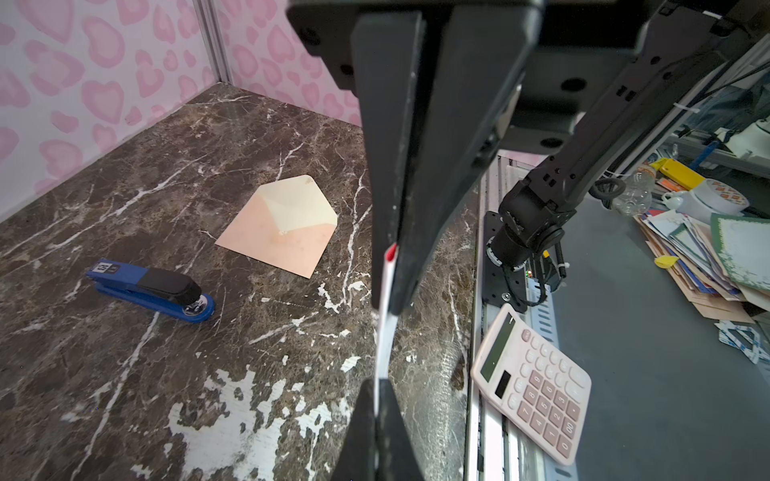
Q: Coming at the envelope from the side opposite the blue stapler: is that the right or left in the camera image?
(A) left (B) right
A: B
Q: The blue stapler is not as close as the envelope to which side edge of the photo, right or left?
(A) left (B) right
A: B
